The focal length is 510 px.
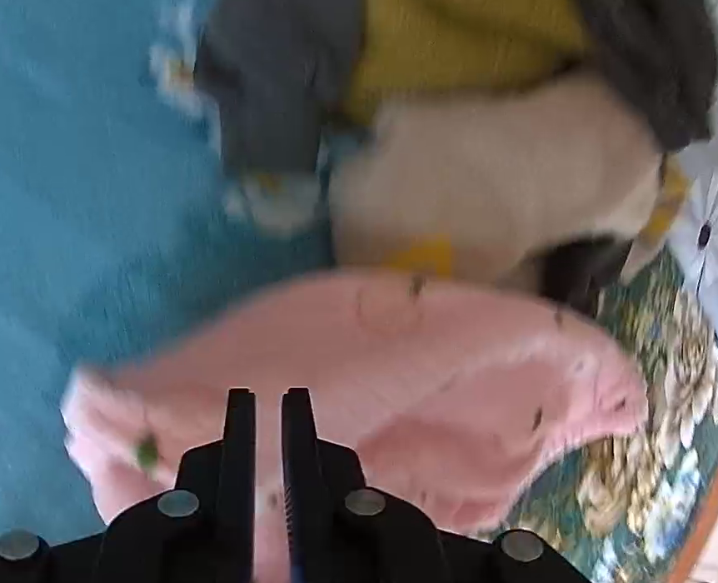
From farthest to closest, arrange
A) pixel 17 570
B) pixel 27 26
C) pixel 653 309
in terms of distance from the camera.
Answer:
pixel 653 309, pixel 27 26, pixel 17 570

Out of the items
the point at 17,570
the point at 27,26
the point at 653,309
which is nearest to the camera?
the point at 17,570

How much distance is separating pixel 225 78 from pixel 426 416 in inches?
9.91

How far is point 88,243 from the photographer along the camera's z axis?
314mm

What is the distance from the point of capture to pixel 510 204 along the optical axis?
1.057ft

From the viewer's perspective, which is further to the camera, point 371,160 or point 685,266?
point 685,266

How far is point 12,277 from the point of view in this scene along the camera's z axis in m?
0.29

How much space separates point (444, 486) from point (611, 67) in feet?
0.92

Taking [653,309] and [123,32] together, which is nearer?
[123,32]

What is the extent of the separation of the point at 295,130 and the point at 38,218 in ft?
0.61

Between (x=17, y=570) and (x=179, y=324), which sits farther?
(x=179, y=324)

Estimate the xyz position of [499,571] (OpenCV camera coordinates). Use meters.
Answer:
(0.024, 0.044, 0.070)

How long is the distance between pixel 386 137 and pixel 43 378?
0.28 meters

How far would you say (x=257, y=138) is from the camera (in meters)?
0.33

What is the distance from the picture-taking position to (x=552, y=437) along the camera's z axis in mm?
296

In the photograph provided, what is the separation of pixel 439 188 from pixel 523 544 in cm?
26.8

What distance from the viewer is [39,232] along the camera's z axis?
0.30 meters

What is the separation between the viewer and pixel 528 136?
30.7 cm

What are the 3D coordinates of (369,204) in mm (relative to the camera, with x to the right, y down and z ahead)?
(7, -57, 333)

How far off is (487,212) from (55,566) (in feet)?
1.01

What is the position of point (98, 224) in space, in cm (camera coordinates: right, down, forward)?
(-17.7, -4.6, 31.7)

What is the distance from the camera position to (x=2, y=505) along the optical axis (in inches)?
11.29

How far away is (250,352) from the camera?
10.08 inches
